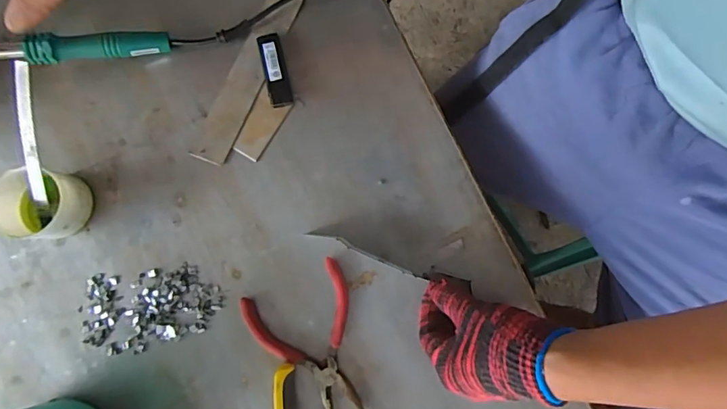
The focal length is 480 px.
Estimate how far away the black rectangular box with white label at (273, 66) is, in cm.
50.7
